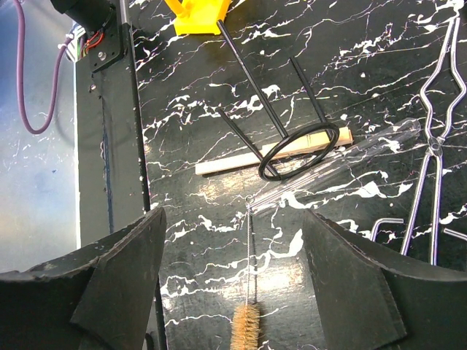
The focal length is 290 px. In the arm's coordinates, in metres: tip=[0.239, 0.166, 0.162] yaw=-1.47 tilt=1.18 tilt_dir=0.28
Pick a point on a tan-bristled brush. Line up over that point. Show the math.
Tan-bristled brush: pixel (245, 324)
Where the gripper would land: (295, 235)
Offset right in the image: about -0.049 m
Offset up in the image: about -0.084 m
Image right, in the arm's axes = (cos(yaw), sin(yaw)) = (cos(-1.47), sin(-1.47)) = (0.101, -0.995)
Image up, in the arm's axes = (-sin(yaw), cos(yaw)) = (0.995, 0.101)
Move = offset right * image right + offset up * image up = -0.049 * (0.101, -0.995) + (-0.084) * (0.995, 0.101) = (-0.089, 0.040) m
Goal = tip + move = (0.239, 0.166) + (-0.089, 0.040) = (0.150, 0.206) m
Distance to move = sqrt((-0.089)^2 + 0.040^2) = 0.098 m
Already lined up (within 0.02 m)? 0.098 >= 0.02, so no
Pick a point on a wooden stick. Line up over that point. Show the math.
Wooden stick: pixel (309, 144)
Where the gripper would land: (295, 235)
Offset right in the image: about 0.024 m
Offset up in the image: about 0.087 m
Image right, in the arm's axes = (cos(yaw), sin(yaw)) = (cos(-1.47), sin(-1.47)) = (0.101, -0.995)
Image up, in the arm's axes = (-sin(yaw), cos(yaw)) = (0.995, 0.101)
Move = offset right * image right + offset up * image up = 0.024 * (0.101, -0.995) + 0.087 * (0.995, 0.101) = (0.089, -0.015) m
Goal = tip + move = (0.239, 0.166) + (0.089, -0.015) = (0.328, 0.151) m
Distance to move = sqrt(0.089^2 + (-0.015)^2) = 0.090 m
Already lined up (within 0.02 m)? 0.090 >= 0.02, so no
